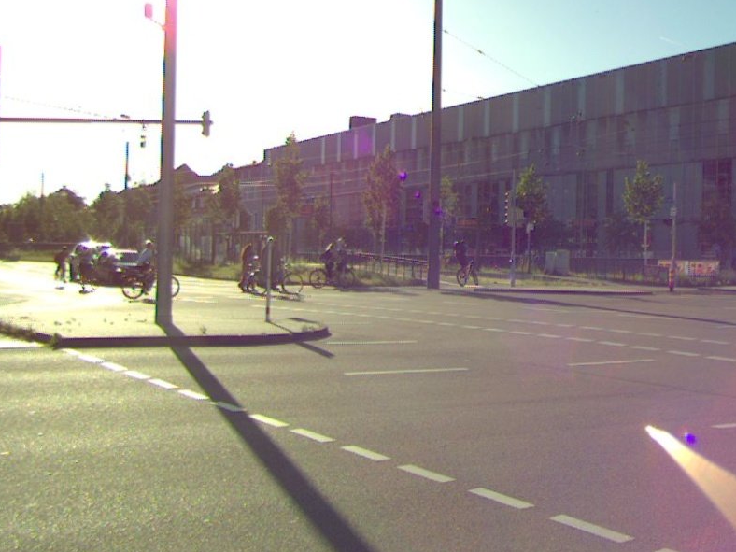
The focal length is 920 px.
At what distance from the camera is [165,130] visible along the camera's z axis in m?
14.7

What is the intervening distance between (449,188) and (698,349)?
5244cm

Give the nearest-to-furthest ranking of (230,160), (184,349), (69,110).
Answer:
(184,349)
(69,110)
(230,160)

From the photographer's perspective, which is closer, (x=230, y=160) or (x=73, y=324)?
(x=73, y=324)

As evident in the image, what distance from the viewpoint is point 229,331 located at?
13.0 meters

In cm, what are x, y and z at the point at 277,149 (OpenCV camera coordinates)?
(-448, -622, 4769)

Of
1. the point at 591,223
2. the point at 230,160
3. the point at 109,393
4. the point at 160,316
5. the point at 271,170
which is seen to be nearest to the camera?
the point at 109,393

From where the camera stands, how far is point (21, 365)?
979cm

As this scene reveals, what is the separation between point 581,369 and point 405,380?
7.36 feet

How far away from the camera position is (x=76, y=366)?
379 inches

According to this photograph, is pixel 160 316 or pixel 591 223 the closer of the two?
pixel 160 316

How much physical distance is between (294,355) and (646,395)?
14.0ft

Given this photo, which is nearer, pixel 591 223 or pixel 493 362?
pixel 493 362

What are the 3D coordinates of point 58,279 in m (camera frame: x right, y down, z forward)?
(-11.54, 0.09, 36.44)

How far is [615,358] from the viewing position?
37.3ft

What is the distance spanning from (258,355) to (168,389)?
2.52 m

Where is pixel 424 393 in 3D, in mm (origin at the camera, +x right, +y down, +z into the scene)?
(535, 1044, 8570)

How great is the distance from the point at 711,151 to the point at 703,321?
55994 millimetres

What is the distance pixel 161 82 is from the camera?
14548 millimetres

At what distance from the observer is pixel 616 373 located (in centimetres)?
996

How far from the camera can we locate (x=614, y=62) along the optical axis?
77.1 metres

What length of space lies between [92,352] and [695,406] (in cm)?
649

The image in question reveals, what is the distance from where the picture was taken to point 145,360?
10.3 m
